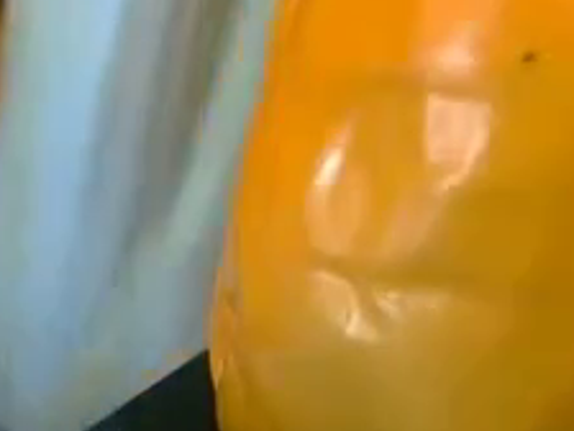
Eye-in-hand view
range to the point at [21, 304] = 13.3 cm
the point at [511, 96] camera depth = 5.4 cm
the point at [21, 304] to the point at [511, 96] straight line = 9.9 cm
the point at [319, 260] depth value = 6.1 cm
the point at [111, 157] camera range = 12.2 cm
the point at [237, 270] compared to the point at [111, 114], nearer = The point at [237, 270]
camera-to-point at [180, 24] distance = 11.5 cm
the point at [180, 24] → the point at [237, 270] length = 5.5 cm
